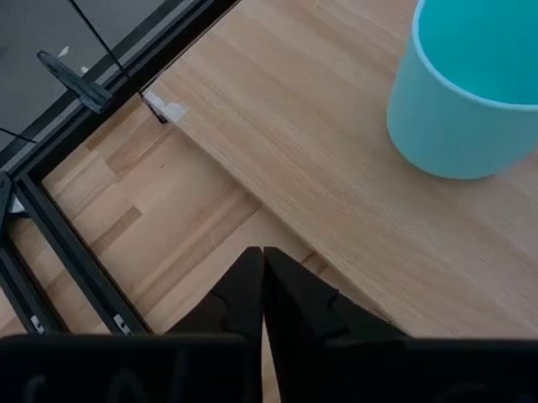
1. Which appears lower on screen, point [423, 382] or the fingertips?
point [423, 382]
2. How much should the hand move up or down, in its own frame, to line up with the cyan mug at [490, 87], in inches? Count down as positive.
-1.9
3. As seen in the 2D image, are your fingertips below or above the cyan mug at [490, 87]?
below
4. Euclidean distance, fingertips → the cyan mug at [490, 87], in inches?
8.1
